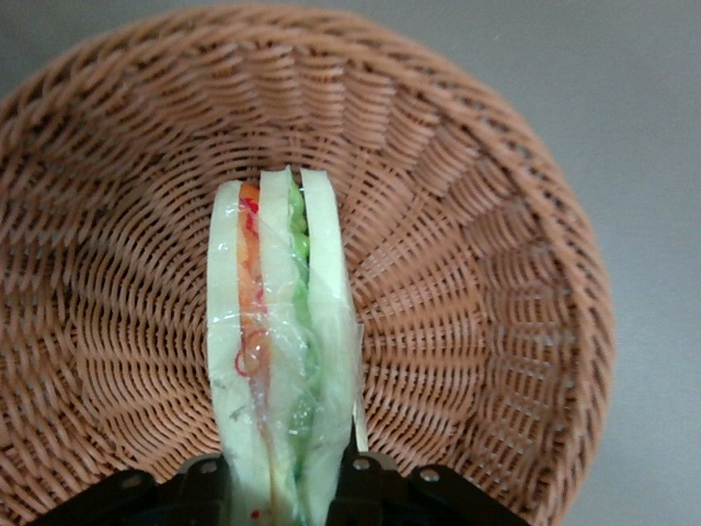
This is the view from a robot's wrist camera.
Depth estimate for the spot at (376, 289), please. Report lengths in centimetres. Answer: about 21.2 cm
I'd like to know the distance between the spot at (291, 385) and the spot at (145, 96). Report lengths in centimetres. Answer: about 13.1 cm
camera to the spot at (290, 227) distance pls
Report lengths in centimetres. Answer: about 15.3 cm
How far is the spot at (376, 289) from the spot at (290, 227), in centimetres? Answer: about 7.3 cm
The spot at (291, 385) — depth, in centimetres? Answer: about 13.0 cm
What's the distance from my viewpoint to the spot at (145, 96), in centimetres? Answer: about 17.2 cm
